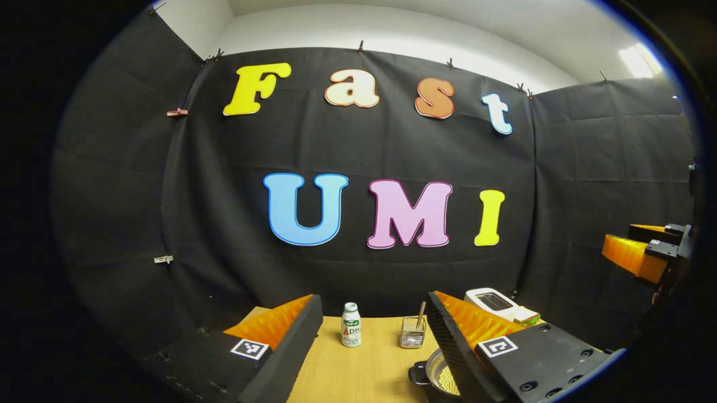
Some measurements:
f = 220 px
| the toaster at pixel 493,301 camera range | 0.55 metres. |
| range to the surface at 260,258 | 0.80 metres. |
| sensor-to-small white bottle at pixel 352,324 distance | 0.55 metres. |
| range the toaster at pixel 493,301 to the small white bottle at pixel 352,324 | 0.47 metres. |
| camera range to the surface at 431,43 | 0.91 metres. |
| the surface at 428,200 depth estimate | 0.87 metres. |
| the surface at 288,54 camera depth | 0.82 metres. |
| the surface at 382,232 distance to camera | 0.85 metres. |
